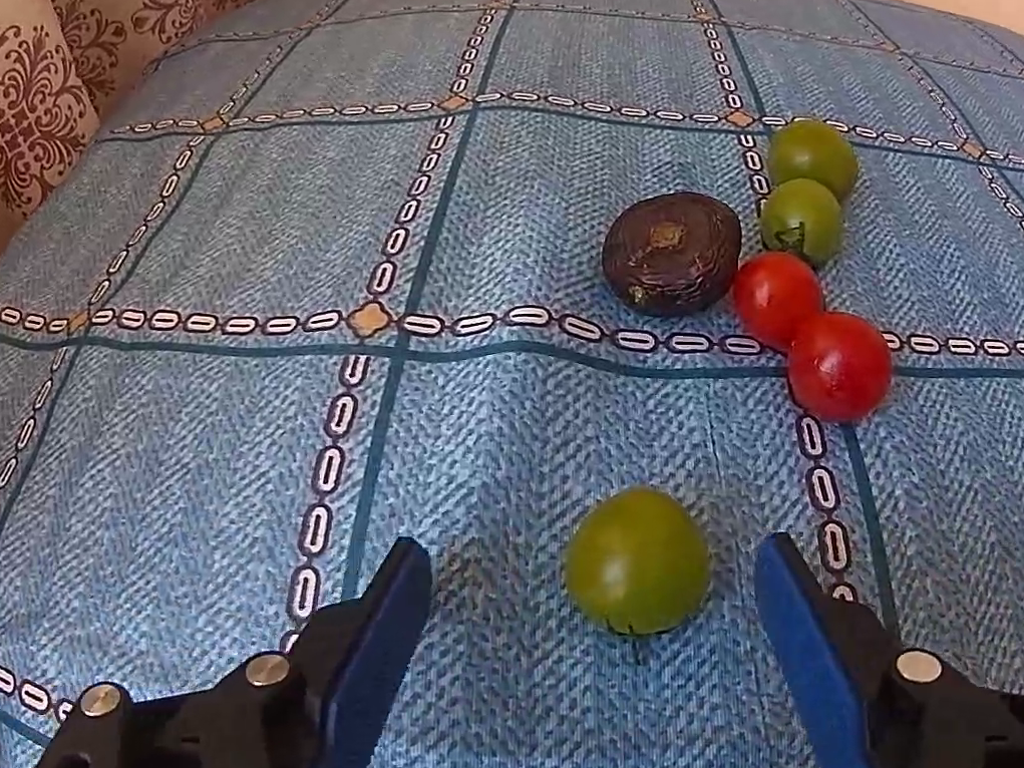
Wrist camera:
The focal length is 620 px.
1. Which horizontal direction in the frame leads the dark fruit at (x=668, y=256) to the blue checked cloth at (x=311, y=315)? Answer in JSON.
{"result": "left"}
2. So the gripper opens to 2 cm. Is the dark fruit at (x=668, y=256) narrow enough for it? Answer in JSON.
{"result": false}
